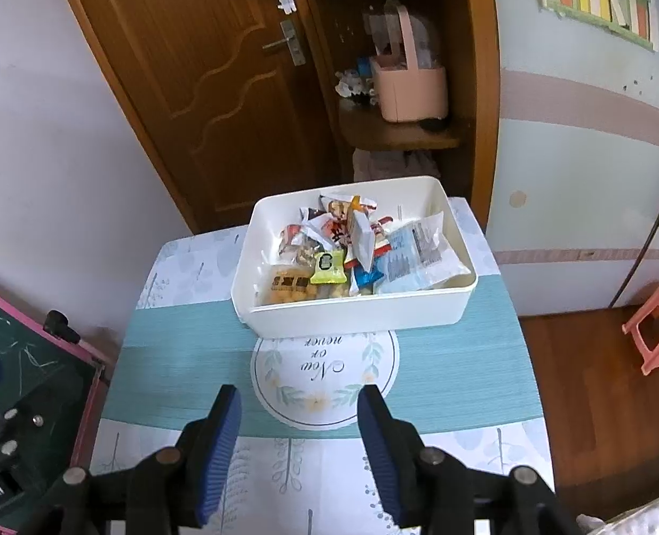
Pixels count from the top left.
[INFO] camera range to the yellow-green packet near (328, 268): 45.9 centimeters
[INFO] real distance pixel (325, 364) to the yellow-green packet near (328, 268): 13.3 centimeters
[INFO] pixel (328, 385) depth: 39.7 centimeters
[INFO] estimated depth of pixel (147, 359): 47.5 centimeters
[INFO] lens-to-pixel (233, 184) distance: 149.2 centimeters
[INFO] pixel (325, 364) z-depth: 42.0 centimeters
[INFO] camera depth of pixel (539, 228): 79.9 centimeters
